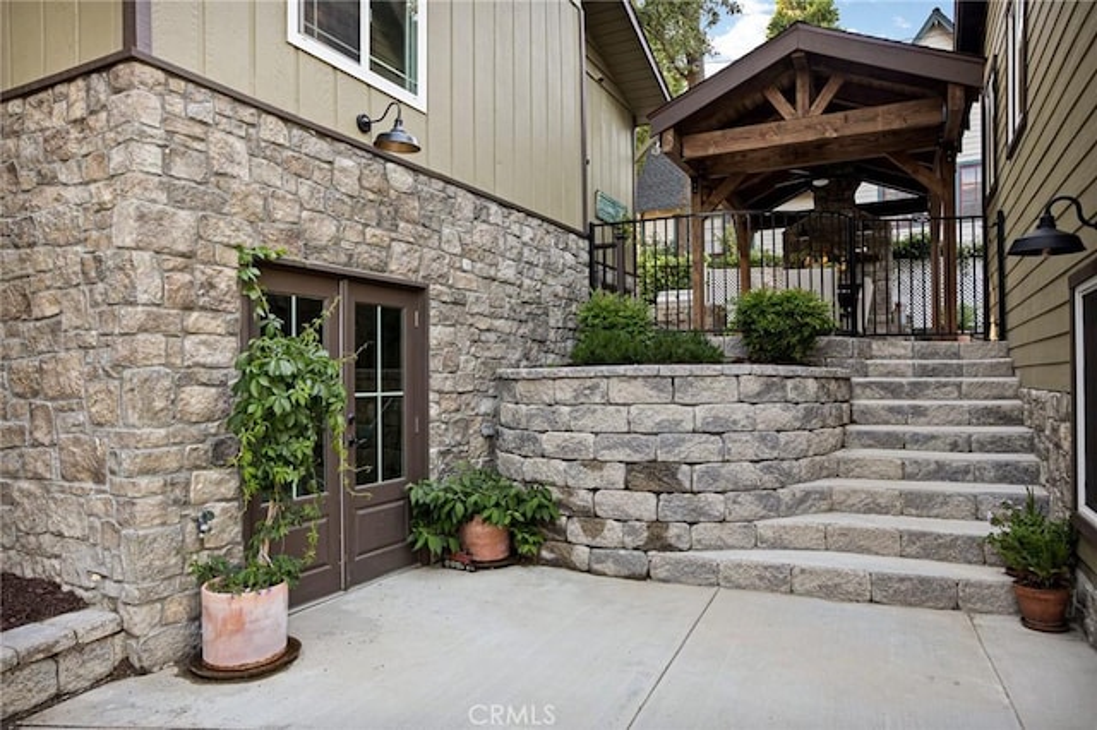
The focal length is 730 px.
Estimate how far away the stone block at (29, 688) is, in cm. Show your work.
Endpoints: (0, 697), (57, 677)
Physical size ≈ 24.6 cm
Size in the image = √((57 - 0)² + (697 - 677)²) = 60 px
Depth = focal length × physical size / size in the image = 730 × 24.6 / 60 = 299.3 cm
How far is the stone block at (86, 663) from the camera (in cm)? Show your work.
Endpoints: (57, 676), (123, 653)
Physical size ≈ 30.7 cm
Size in the image = √((123 - 57)² + (676 - 653)²) = 70 px
Depth = focal length × physical size / size in the image = 730 × 30.7 / 70 = 320.2 cm
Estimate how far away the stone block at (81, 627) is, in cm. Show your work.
Endpoints: (46, 620), (122, 626)
Physical size ≈ 33.6 cm
Size in the image = √((122 - 46)² + (626 - 620)²) = 76 px
Depth = focal length × physical size / size in the image = 730 × 33.6 / 76 = 322.7 cm
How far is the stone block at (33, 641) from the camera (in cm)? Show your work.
Endpoints: (0, 653), (73, 633)
Physical size ≈ 31.8 cm
Size in the image = √((73 - 0)² + (653 - 633)²) = 76 px
Depth = focal length × physical size / size in the image = 730 × 31.8 / 76 = 305.4 cm
